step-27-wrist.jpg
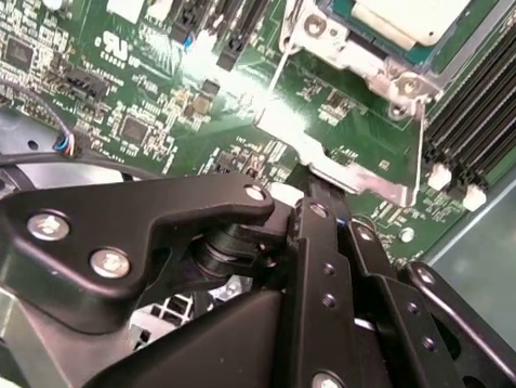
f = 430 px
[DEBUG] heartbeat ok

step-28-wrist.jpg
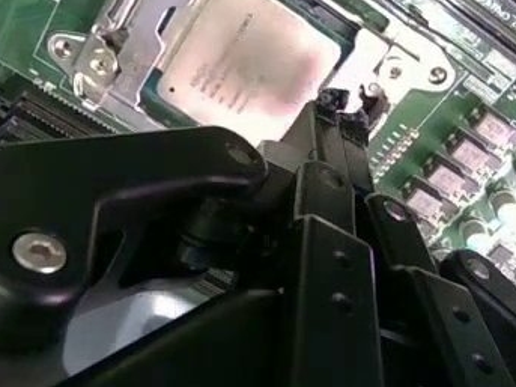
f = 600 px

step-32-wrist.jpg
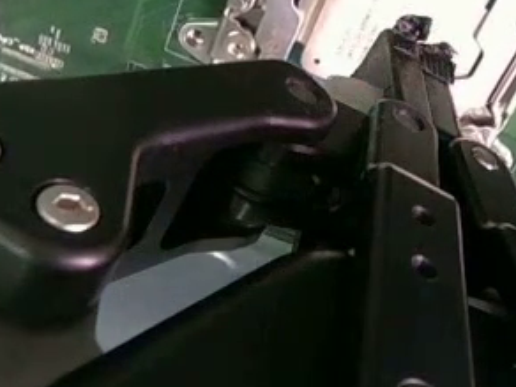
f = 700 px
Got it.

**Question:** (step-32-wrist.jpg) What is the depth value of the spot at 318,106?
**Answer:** About 110 millimeters.

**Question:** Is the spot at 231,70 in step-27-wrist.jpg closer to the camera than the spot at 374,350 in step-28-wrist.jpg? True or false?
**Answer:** False.

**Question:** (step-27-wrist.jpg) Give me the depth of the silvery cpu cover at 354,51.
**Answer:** About 172 millimeters.

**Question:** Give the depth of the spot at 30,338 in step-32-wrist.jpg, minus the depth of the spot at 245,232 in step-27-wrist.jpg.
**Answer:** -37 millimeters.

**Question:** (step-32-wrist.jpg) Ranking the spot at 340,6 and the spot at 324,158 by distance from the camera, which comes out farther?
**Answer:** The spot at 340,6.

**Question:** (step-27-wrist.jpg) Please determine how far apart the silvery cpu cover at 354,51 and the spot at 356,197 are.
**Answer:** About 74 millimeters.

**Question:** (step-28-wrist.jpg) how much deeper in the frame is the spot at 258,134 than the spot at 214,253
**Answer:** About 65 millimeters.

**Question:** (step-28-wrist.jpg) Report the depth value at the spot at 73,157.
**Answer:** About 91 millimeters.

